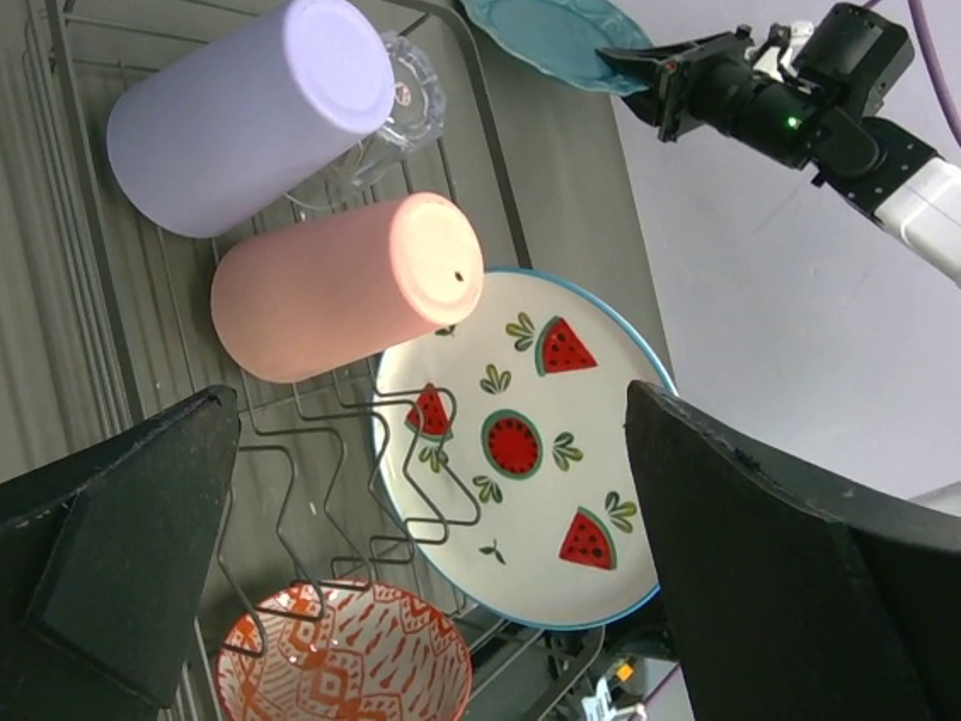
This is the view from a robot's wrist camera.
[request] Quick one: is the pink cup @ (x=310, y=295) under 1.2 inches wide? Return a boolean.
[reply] False
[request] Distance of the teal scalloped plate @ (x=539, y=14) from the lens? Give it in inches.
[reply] Looks like 26.4 inches.
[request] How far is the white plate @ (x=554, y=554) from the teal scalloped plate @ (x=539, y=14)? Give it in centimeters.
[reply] About 53.0 centimeters, straight-line.
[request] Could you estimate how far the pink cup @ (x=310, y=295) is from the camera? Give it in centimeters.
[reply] Depth: 30.5 centimeters.
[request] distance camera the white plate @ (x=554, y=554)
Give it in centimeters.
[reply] About 37.4 centimeters from the camera.
